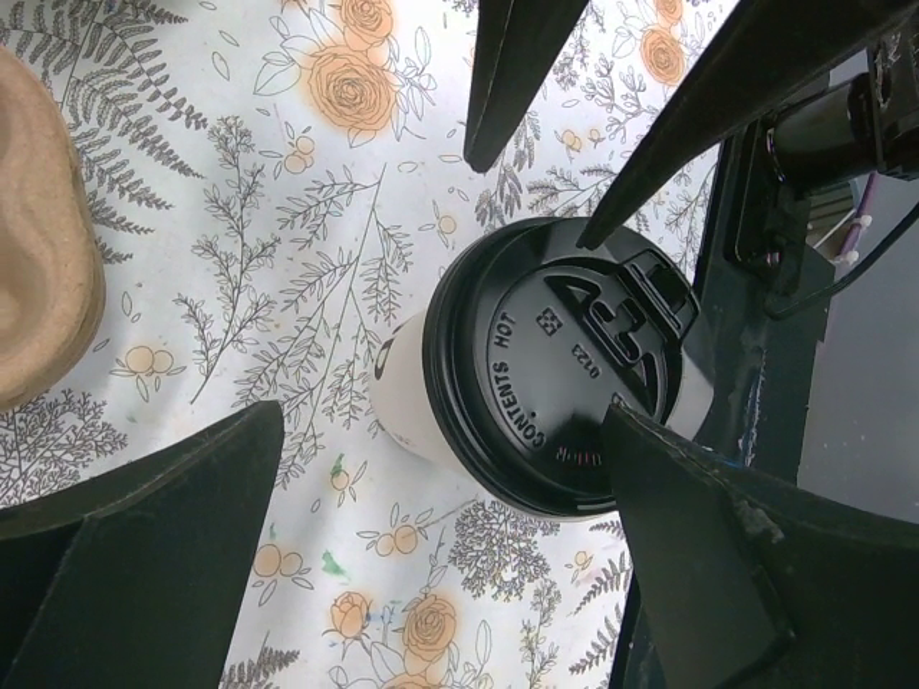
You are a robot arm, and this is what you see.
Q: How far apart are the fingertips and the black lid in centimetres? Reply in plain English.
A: Around 3.6 cm to the black lid.
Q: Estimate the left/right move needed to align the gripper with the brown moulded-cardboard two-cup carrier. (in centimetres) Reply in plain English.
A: 10.5 cm left to line up with the brown moulded-cardboard two-cup carrier.
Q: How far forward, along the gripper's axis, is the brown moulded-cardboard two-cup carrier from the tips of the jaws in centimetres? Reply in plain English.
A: 2.6 cm forward.
